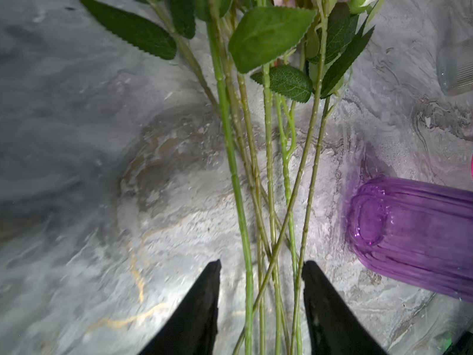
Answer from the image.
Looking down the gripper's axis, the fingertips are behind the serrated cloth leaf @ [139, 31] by 8.6 cm.
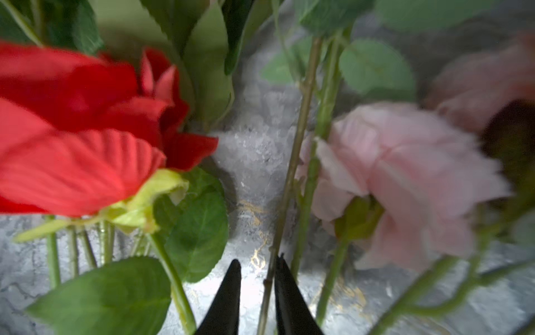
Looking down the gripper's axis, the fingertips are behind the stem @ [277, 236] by 2.3 cm.
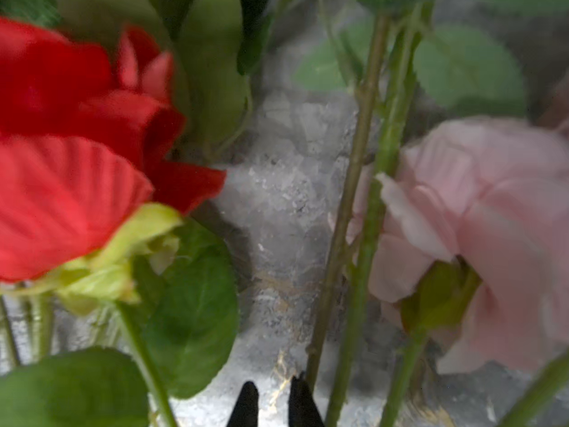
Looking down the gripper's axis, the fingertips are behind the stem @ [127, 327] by 0.6 cm.
